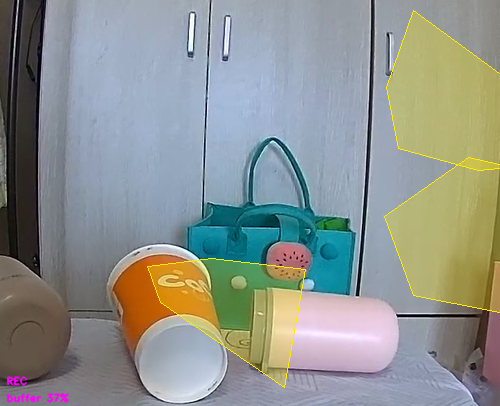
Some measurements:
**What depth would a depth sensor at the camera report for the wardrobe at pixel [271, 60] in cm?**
108.4 centimetres

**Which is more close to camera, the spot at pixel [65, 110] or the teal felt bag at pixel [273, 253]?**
The teal felt bag at pixel [273, 253]

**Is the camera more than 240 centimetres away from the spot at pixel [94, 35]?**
No

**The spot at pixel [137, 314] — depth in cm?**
34.9 centimetres

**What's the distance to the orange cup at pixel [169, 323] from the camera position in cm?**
31.5 centimetres

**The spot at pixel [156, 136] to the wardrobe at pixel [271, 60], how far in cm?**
29.1 centimetres

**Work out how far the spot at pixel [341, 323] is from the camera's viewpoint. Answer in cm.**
37.7 centimetres

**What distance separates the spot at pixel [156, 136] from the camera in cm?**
106.7 centimetres

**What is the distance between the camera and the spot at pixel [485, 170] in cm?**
117.2 centimetres

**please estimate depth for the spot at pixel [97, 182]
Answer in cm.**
105.9 centimetres

